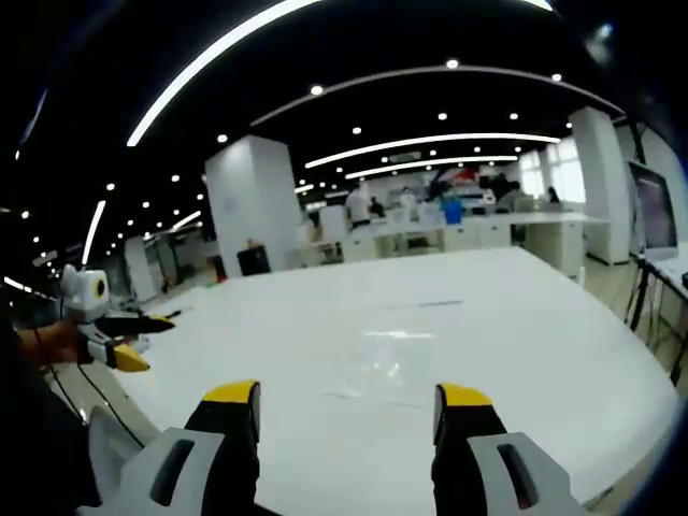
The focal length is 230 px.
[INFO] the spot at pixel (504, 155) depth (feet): 16
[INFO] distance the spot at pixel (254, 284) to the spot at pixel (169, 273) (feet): 17
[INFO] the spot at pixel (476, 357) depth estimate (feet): 1
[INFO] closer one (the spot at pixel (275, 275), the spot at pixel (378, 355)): spot at pixel (378, 355)
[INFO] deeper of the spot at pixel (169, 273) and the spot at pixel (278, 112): spot at pixel (169, 273)
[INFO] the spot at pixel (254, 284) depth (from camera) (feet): 4
